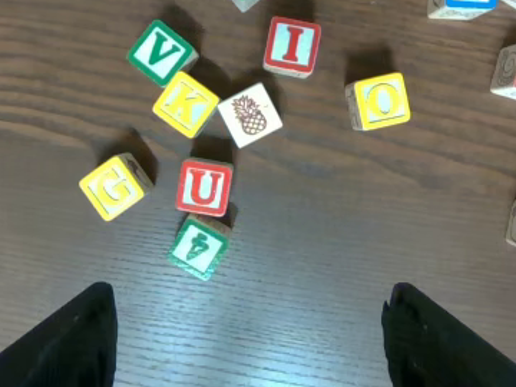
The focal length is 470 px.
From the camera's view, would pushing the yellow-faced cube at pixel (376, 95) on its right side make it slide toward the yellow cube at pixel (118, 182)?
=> Yes.
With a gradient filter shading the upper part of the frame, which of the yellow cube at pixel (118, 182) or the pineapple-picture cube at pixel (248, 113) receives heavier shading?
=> The pineapple-picture cube.
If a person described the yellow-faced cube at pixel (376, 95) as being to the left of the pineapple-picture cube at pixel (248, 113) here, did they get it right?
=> No.
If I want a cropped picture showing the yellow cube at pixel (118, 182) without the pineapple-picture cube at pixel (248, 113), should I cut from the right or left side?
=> Right.
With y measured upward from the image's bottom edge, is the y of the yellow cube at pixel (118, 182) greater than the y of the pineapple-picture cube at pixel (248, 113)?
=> No.
